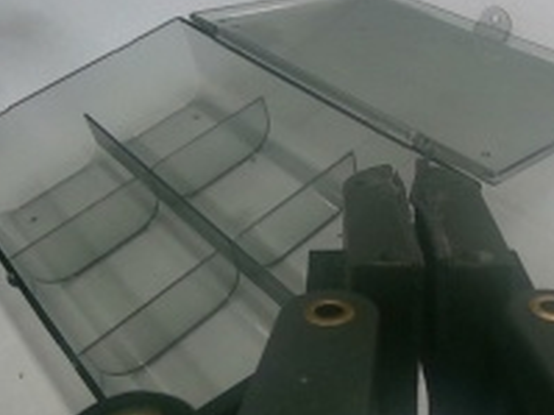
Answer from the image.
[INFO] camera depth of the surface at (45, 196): 12 in.
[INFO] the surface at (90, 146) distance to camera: 12 in.
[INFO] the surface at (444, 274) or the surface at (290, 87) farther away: The surface at (290, 87).
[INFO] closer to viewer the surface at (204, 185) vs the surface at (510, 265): The surface at (510, 265).
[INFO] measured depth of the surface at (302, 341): 3 in.
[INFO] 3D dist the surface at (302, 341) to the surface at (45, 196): 10 in.
